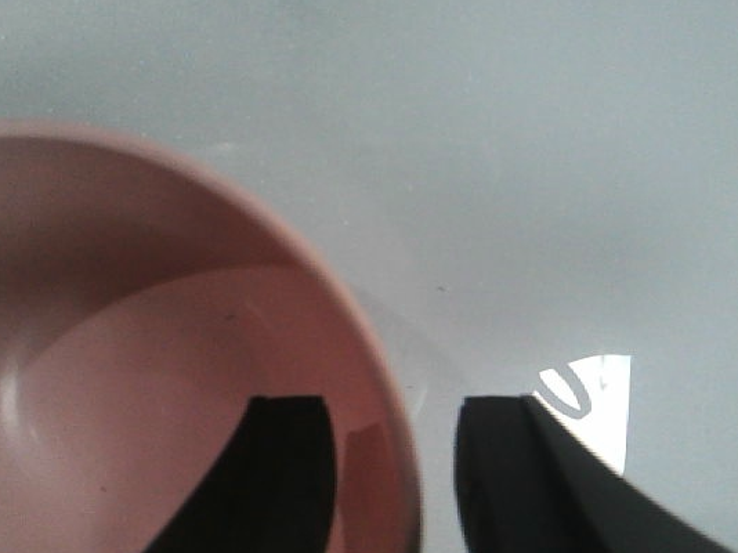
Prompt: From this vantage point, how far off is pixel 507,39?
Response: 16.6 cm.

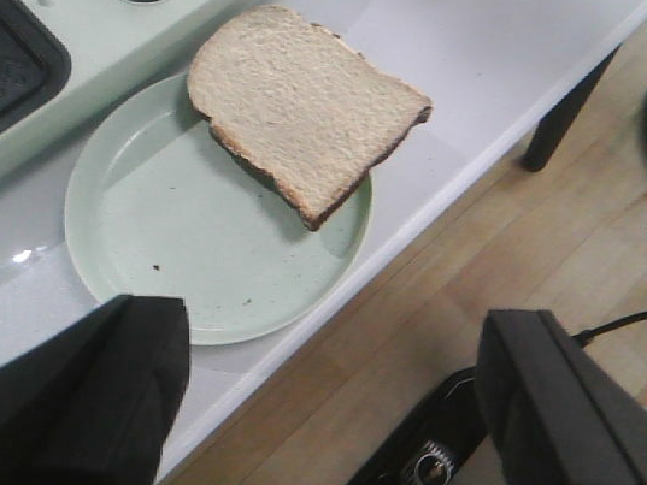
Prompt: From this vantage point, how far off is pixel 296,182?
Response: 35.1 cm.

